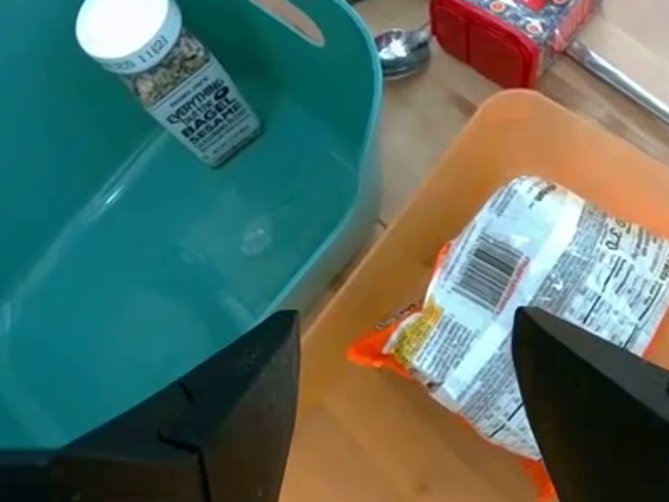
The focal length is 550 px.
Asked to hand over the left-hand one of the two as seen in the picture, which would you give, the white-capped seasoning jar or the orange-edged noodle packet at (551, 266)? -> the white-capped seasoning jar
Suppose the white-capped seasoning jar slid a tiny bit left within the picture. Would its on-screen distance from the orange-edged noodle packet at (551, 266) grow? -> yes
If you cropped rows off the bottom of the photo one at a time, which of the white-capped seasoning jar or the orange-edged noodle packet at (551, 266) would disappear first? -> the orange-edged noodle packet
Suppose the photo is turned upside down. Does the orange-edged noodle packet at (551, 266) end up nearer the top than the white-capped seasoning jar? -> yes
